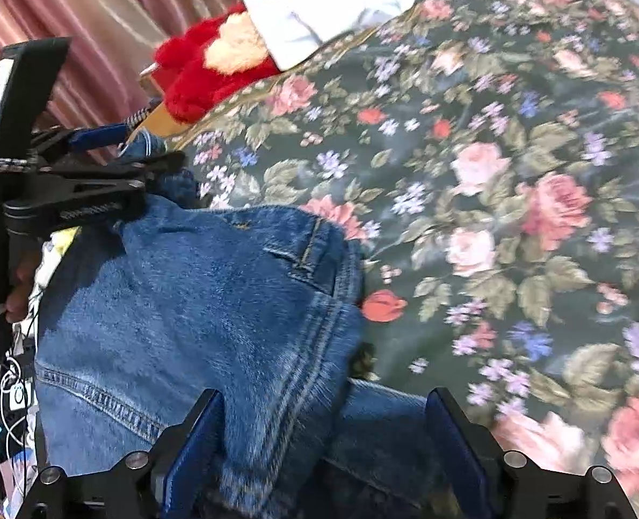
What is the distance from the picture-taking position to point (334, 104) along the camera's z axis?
29.0 centimetres

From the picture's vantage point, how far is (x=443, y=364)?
169 mm

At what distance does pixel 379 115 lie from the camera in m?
0.270

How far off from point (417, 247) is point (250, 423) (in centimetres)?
16.3

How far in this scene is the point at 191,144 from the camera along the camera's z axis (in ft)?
0.917

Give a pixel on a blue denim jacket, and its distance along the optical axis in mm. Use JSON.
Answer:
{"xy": [216, 308], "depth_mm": 133}

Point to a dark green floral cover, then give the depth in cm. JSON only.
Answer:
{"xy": [538, 158], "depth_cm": 19.2}

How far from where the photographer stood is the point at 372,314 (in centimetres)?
20.9

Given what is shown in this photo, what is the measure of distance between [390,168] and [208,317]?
0.614 feet

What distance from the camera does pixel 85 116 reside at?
3.699ft

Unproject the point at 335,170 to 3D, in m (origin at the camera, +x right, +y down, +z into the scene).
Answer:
(0.013, -0.074, 0.265)

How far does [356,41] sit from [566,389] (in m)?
0.414

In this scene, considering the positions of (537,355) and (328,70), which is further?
(328,70)

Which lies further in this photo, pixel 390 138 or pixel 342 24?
pixel 342 24

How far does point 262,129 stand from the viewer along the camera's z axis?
0.948 ft

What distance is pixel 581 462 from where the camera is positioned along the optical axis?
0.092 m

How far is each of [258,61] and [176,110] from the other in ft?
0.445

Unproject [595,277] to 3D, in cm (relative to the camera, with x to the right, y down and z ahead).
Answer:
(15.7, 0.4, 14.0)

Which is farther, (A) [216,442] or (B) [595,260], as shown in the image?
(B) [595,260]
